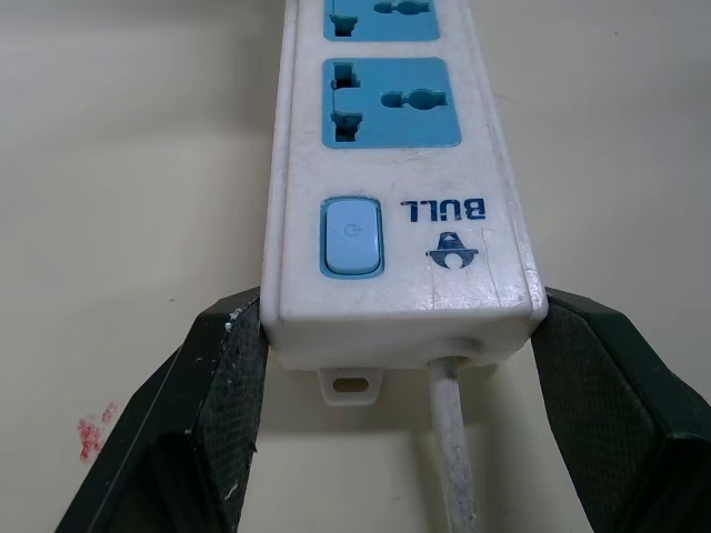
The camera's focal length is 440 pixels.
How far back from the lens is pixel column 608, row 509? (in mm) Tell me briefly.
Answer: Depth: 67 millimetres.
Say which is nearer to the lens: pixel column 453, row 16 or pixel column 409, row 156. Tell me briefly.
Answer: Pixel column 409, row 156.
How far away does pixel column 339, row 20 sit from the point where this was shot? (in mm) Answer in a sentence.
Answer: I'd estimate 117 millimetres.
Checking: how far is pixel column 408, row 128 from my camera right now? (in mm) Tell me briefly.
Answer: Roughly 99 millimetres.
depth from camera for pixel column 401, row 284
(in mm) Tell me briefly.
Answer: 82 millimetres from the camera.
